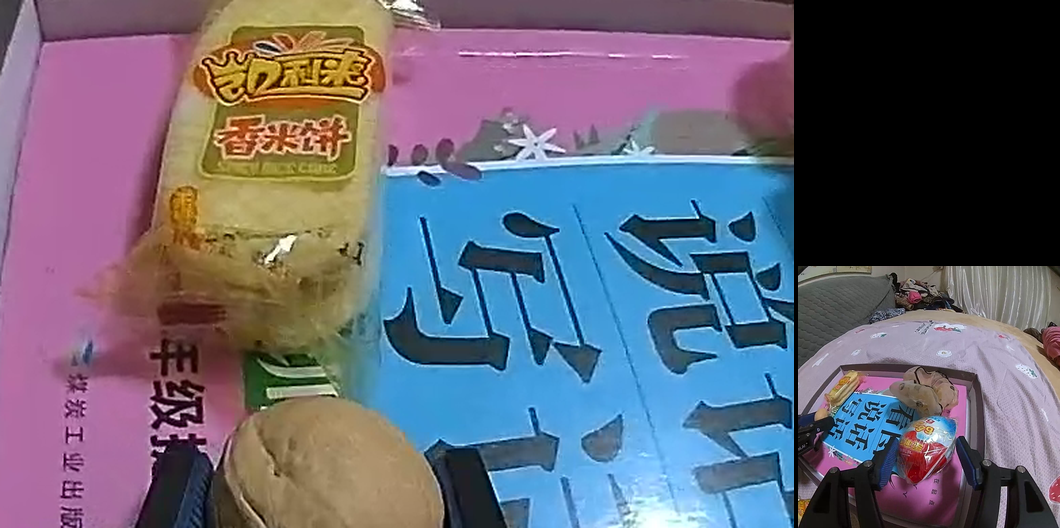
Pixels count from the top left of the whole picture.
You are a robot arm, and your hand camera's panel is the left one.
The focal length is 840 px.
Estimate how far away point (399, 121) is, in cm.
18.5
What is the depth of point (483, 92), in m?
0.19
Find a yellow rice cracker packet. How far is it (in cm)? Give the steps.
Location: (276, 169)
Endpoints: (162, 153), (381, 171)
Size in pixels = sqrt((381 - 162)**2 + (171 - 153)**2) = 220 px
True size ~ 3.9 cm
Depth = focal length * true size / size in pixels = 840 * 3.9 / 220 = 14.9 cm
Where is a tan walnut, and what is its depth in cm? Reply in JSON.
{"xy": [325, 527], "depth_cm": 10.0}
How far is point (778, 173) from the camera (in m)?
0.18
